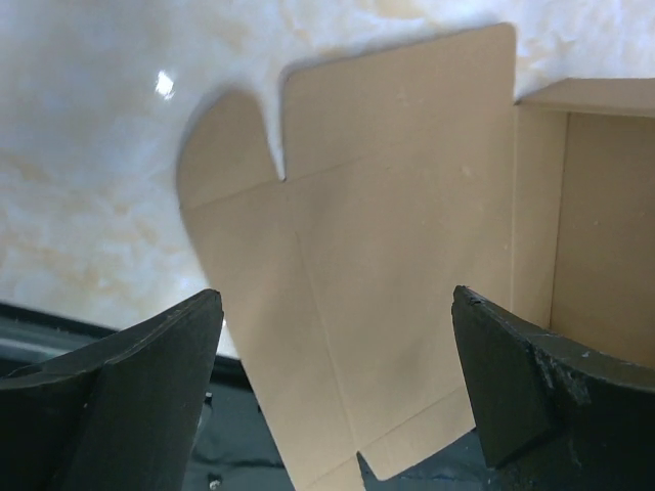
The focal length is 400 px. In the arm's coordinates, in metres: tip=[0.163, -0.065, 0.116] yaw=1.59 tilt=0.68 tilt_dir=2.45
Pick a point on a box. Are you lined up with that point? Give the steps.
Box: pixel (426, 186)
Spot straight below the gripper: (254, 221)
Error right in the image ≈ 0.123 m
Error up in the image ≈ 0.008 m
Image right, in the arm's axes = (cos(yaw), sin(yaw)) = (cos(1.59), sin(1.59)) = (-0.019, 1.000)
Image up, in the arm's axes = (-sin(yaw), cos(yaw)) = (-1.000, -0.019)
Move = error right × image right + error up × image up = 0.123 × (-0.019, 1.000) + 0.008 × (-1.000, -0.019) = (-0.010, 0.123) m
Target = tip + move = (0.163, -0.065) + (-0.010, 0.123) = (0.153, 0.058) m
Distance to move = √((-0.010)² + 0.123²) = 0.123 m
Lined up (within 0.02 m)? 0.123 ≥ 0.02, so no
